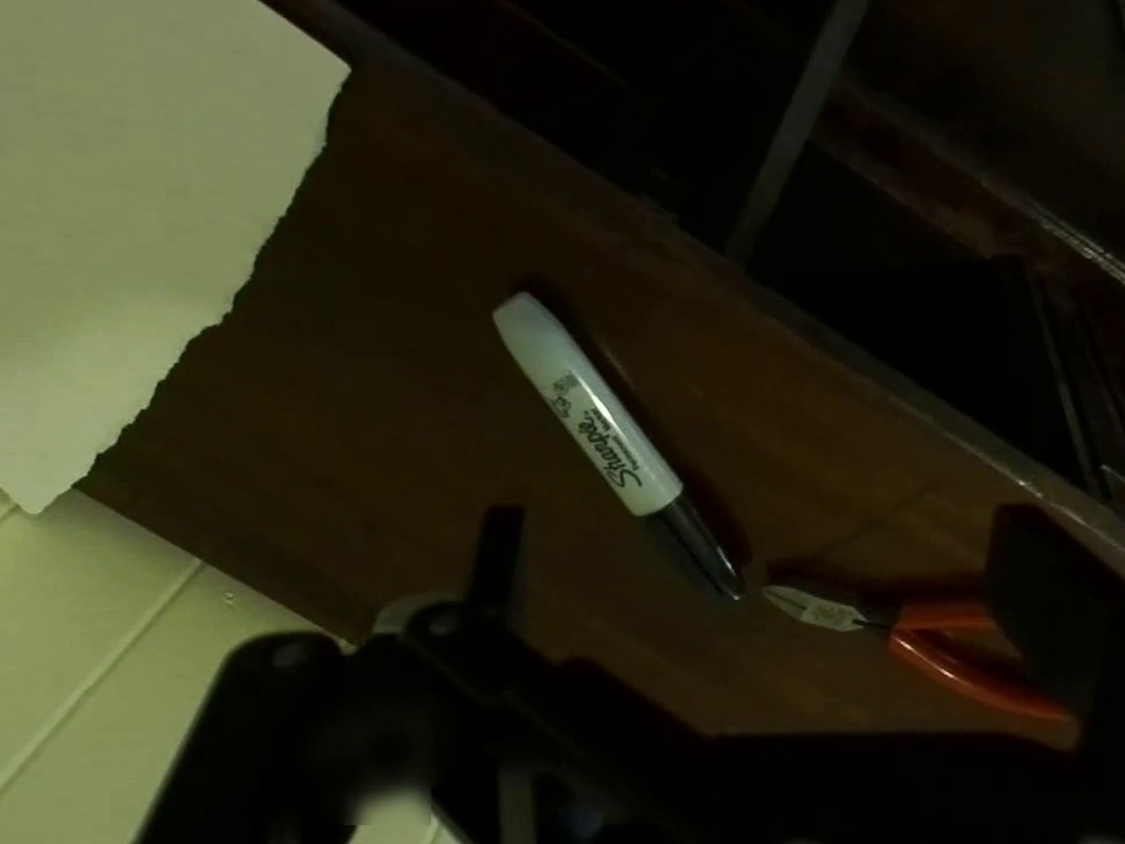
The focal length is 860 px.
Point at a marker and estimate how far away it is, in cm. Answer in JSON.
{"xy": [553, 361], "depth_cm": 27.0}
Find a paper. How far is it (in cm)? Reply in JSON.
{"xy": [84, 136], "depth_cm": 28.3}
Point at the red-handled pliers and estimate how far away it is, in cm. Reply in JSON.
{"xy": [824, 605], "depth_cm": 30.6}
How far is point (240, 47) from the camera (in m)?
0.248
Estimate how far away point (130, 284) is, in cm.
31.5
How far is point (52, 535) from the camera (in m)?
0.397
